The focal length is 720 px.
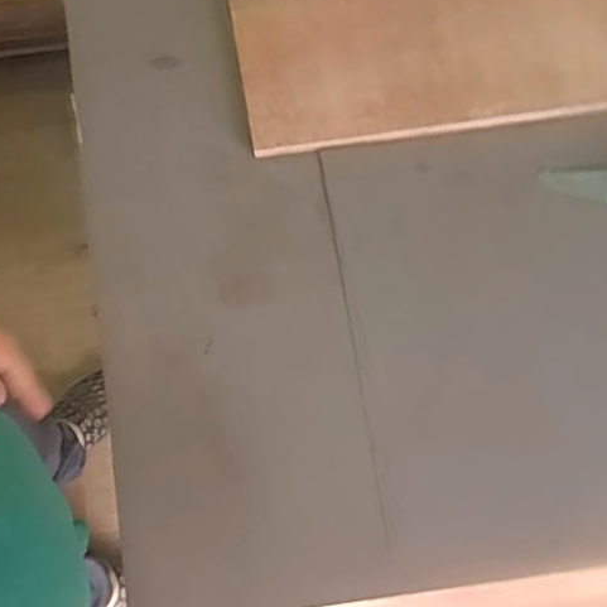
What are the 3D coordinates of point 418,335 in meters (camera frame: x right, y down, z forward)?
(0.120, 0.035, 0.776)

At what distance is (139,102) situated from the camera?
0.777 metres

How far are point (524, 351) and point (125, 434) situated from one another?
0.424m

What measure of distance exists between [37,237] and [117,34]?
0.671 metres

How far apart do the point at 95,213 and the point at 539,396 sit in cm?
49.7

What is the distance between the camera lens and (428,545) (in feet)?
2.303

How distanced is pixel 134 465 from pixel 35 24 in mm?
929

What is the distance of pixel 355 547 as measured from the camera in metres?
0.703

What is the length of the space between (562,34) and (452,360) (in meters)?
0.370

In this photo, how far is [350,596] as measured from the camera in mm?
675

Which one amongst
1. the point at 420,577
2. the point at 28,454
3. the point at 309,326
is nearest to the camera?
the point at 28,454

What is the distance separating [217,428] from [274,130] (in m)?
0.318

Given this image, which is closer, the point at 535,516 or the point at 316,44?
the point at 535,516

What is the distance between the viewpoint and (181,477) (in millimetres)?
718

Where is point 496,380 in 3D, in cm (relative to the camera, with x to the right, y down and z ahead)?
(20.0, 8.2, 76.8)

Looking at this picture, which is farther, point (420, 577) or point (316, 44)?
point (316, 44)

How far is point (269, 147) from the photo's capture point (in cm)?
77.4

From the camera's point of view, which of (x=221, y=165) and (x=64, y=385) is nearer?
(x=221, y=165)

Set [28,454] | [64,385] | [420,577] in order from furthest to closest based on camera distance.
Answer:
1. [64,385]
2. [420,577]
3. [28,454]

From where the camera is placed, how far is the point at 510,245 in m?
0.794

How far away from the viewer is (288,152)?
2.547 feet

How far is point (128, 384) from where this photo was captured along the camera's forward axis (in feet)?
2.373

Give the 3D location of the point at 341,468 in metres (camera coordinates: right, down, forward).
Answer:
(0.038, 0.172, 0.738)
